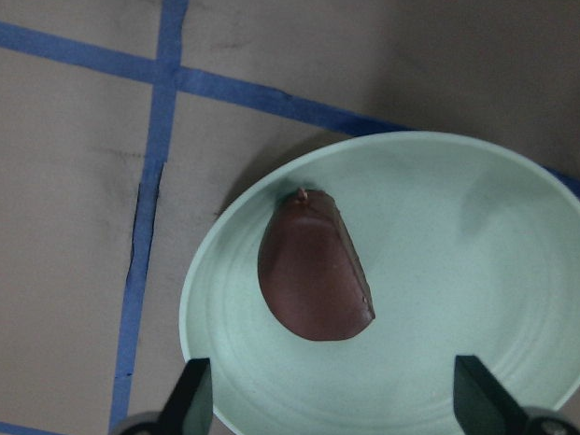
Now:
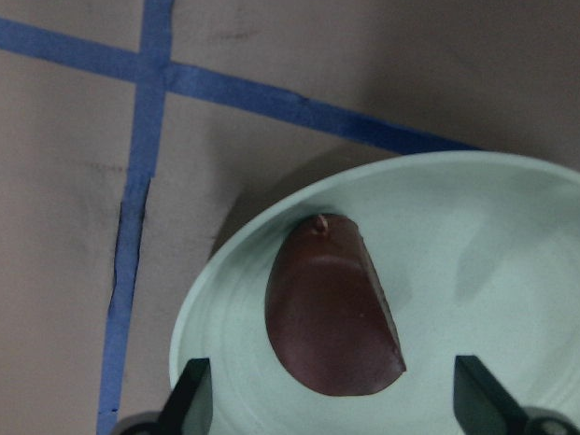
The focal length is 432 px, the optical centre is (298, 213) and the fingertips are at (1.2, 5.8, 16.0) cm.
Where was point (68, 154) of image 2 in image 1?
[96, 144]
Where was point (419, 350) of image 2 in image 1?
[390, 307]
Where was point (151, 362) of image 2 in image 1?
[162, 328]
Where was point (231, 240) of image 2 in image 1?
[228, 209]
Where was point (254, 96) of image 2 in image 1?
[247, 94]
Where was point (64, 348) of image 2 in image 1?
[87, 316]
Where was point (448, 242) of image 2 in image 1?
[411, 214]
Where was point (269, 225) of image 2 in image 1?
[260, 197]
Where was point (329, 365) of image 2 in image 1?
[312, 313]
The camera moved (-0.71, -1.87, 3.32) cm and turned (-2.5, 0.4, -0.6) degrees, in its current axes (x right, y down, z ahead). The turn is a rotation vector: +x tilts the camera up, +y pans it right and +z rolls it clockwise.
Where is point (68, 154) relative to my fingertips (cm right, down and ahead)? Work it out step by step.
Match in image 1: (96, 144)
Lens distortion: small
Corrected for the turn = (96, 144) rotated by (2.5, -0.4, 0.6) degrees = (91, 122)
Parallax in y = 122 - 154 = -32 px
Pixels from centre = 122 - 213 = -91 px
Depth = (focal length * move down - pixels from centre * move ahead) / parallax = (432 * (-1.87) - (-91) * 3.32) / (-32) = (-807.84 - (-302.12)) / (-32) = -505.72 / (-32) = 15.8 cm
Right of the camera = (x - centre x) * depth / focal length = (68 - 298) * 15.8 / 432 = -8.4 cm
Down from the camera = (y - centre y) * depth / focal length = (154 - 213) * 15.8 / 432 = -2.2 cm
Offset = (right, down, depth) - fingertips = (-8.4, -2.2, 15.8) - (1.2, 5.8, 16.0) = (-9.6, -8.0, -0.2) cm
Is that point where the fingertips would close? no
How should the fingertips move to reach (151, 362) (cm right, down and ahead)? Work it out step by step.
Match in image 1: (162, 328)
Lens distortion: small
Corrected for the turn = (162, 328) rotated by (2.5, -0.4, 0.6) degrees = (159, 307)
Parallax in y = 307 - 362 = -55 px
Pixels from centre = 307 - 213 = 94 px
Depth = (focal length * move down - pixels from centre * move ahead) / parallax = (432 * (-1.87) - 94 * 3.32) / (-55) = (-807.84 - 312.08) / (-55) = -1119.92 / (-55) = 20.4 cm
Right of the camera = (x - centre x) * depth / focal length = (151 - 298) * 20.4 / 432 = -6.9 cm
Down from the camera = (y - centre y) * depth / focal length = (362 - 213) * 20.4 / 432 = 7.0 cm
Offset = (right, down, depth) - fingertips = (-6.9, 7.0, 20.4) - (1.2, 5.8, 16.0) = (-8.1, 1.2, 4.4) cm
Is that point where the fingertips would close? no
